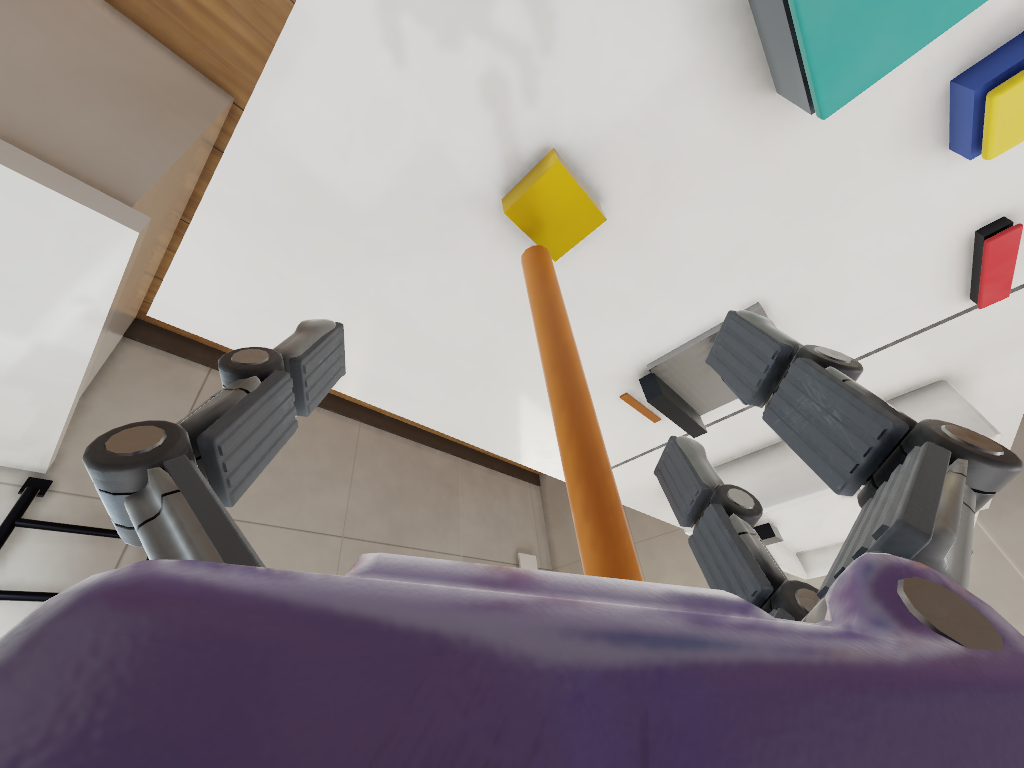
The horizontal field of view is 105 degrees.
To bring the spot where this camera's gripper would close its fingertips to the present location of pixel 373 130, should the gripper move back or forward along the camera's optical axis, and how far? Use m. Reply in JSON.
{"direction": "forward", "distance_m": 0.104}

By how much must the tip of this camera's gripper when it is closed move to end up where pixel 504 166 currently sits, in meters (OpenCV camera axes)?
(-0.009, -0.149, 0.129)

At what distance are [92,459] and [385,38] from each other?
0.824 feet

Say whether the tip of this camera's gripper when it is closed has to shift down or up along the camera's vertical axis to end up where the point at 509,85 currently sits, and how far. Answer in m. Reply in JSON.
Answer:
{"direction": "up", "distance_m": 0.178}

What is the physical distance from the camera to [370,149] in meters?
0.259

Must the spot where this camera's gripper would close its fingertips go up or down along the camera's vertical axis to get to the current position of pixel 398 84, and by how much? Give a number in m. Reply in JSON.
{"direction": "up", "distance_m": 0.174}

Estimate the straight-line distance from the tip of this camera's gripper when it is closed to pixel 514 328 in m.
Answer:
0.259

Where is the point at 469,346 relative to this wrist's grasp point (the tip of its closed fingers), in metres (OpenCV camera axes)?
(-0.048, -0.036, 0.268)

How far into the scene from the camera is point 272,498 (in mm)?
1388

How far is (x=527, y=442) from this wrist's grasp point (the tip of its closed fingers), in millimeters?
452

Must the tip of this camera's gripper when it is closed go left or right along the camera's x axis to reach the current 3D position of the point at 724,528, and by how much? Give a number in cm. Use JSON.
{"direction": "right", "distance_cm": 6.2}

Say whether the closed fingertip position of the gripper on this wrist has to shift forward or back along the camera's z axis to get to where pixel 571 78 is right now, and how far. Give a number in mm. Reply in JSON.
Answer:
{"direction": "forward", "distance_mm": 93}

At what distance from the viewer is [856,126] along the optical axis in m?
0.280

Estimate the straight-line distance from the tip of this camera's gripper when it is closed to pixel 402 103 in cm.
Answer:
20.5

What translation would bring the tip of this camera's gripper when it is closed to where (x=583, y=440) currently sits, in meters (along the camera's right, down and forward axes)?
(0.029, 0.029, 0.034)

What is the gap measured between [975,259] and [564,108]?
450mm

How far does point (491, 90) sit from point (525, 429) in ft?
1.322

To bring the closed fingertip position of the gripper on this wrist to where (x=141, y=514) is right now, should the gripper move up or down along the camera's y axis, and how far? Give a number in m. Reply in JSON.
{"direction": "down", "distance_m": 0.026}

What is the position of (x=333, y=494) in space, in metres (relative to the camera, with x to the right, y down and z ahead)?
(-0.707, 0.437, 1.558)

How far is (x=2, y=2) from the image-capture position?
0.610 m
